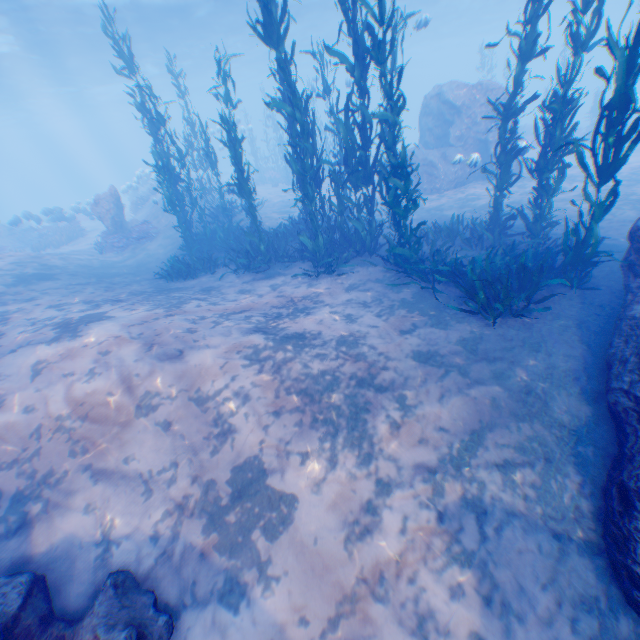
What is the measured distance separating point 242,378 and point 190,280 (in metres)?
6.40

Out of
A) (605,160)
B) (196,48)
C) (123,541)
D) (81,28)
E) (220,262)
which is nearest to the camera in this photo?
(123,541)

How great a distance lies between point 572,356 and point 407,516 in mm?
3818

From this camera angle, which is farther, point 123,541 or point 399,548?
point 123,541

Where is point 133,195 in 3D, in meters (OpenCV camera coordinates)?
(-17.88, -11.93, 30.67)

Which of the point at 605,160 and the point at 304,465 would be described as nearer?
the point at 304,465

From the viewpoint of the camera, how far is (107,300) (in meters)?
8.45

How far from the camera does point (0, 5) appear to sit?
1836 cm

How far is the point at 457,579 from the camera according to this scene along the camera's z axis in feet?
11.8

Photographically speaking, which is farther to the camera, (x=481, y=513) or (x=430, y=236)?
(x=430, y=236)

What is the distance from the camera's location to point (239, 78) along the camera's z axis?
165 feet

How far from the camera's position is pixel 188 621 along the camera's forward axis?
143 inches

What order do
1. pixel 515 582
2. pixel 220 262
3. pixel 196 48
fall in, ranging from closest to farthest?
pixel 515 582 < pixel 220 262 < pixel 196 48

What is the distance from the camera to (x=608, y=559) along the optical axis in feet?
11.9

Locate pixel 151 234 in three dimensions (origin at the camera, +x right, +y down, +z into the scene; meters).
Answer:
(-8.36, -4.24, 15.88)

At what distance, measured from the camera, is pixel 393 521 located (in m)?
3.98

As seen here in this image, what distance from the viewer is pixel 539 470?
4219 mm

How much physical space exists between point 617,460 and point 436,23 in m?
54.0

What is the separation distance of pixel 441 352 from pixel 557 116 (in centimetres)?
559

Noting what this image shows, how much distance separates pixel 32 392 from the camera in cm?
524

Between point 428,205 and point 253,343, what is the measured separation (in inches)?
459

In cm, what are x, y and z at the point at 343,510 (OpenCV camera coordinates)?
(30, 244, 411)

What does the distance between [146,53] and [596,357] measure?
42.5m
